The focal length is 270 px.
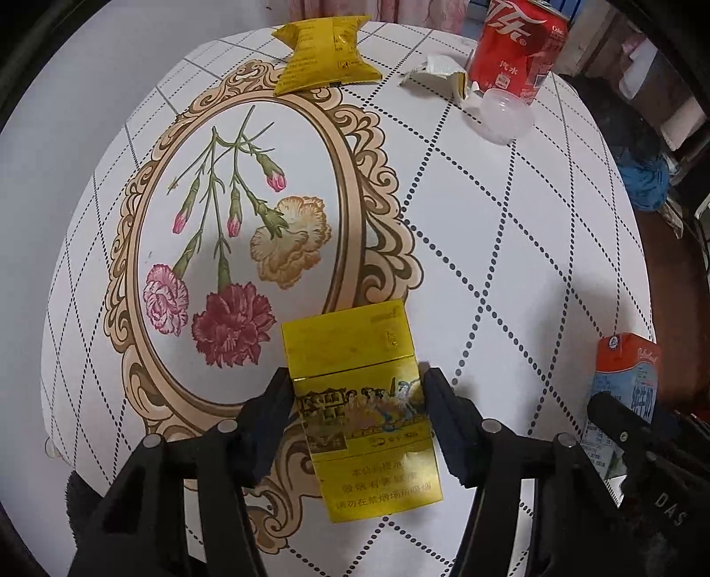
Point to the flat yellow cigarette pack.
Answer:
(363, 408)

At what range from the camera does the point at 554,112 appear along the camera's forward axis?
216 mm
